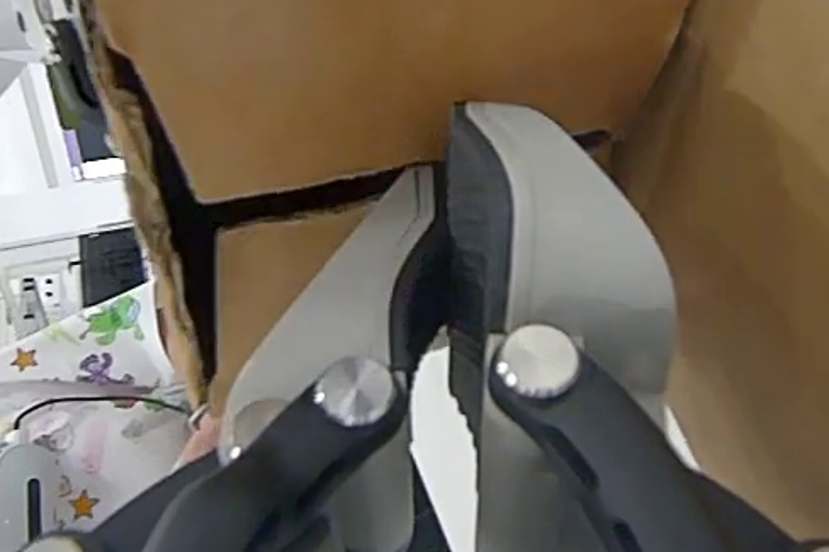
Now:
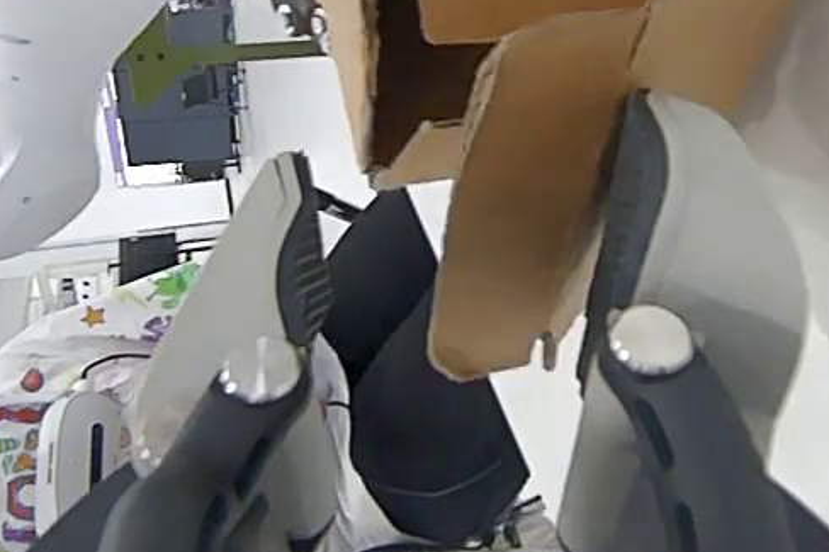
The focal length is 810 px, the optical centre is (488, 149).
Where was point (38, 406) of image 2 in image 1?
out of view
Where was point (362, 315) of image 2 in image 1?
hidden
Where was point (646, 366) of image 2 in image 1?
on the gripper
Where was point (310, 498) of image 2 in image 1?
on the gripper
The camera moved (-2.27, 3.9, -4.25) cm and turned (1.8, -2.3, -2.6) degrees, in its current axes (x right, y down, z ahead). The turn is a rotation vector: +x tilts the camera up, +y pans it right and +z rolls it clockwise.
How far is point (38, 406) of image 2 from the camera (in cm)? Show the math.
Same point in image 1: out of view, so can't triangulate
Estimated depth ≈ 81.7 cm
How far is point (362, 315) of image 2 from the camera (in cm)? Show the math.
Same point in image 1: hidden, so can't triangulate
Estimated depth ≈ 85.5 cm
